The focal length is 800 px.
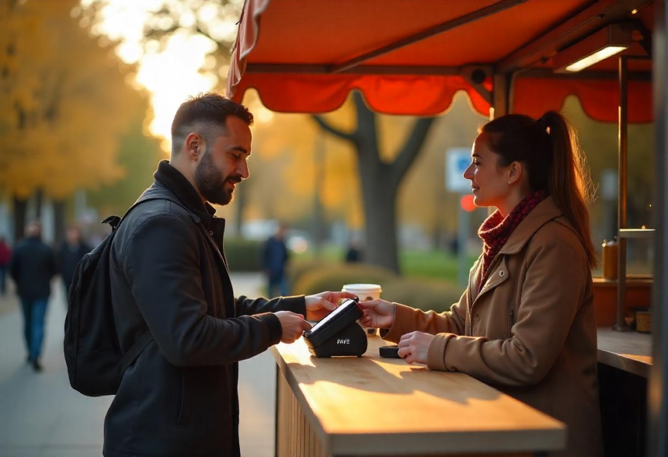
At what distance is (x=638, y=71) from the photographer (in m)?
5.24

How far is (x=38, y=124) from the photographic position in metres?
22.8

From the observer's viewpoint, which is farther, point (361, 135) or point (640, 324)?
point (361, 135)

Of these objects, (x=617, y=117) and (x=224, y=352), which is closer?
(x=224, y=352)

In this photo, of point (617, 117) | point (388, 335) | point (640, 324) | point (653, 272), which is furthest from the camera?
point (617, 117)

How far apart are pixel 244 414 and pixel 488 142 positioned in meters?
5.59

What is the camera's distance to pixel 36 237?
12.1m

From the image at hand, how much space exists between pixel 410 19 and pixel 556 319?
6.54 feet

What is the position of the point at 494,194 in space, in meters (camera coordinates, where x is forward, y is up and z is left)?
(3.49, 0.15, -0.70)

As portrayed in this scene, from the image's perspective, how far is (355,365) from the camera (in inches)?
132

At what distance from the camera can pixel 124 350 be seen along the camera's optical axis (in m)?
3.08

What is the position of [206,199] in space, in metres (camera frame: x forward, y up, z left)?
(3.39, 0.12, 0.54)

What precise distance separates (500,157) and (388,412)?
1440mm

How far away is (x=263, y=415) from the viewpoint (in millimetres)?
8312

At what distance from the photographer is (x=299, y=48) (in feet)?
15.9

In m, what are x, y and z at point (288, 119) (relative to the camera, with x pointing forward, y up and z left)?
(23.22, 3.17, 1.32)

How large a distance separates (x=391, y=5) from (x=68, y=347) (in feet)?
7.25

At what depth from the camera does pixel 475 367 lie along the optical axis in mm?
3072

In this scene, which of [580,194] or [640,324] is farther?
[640,324]

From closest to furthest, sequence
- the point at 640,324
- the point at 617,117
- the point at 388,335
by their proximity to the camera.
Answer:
the point at 388,335, the point at 640,324, the point at 617,117

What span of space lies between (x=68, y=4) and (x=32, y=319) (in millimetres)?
9948

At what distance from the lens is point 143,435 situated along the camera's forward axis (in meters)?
2.95

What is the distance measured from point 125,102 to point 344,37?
75.2 feet
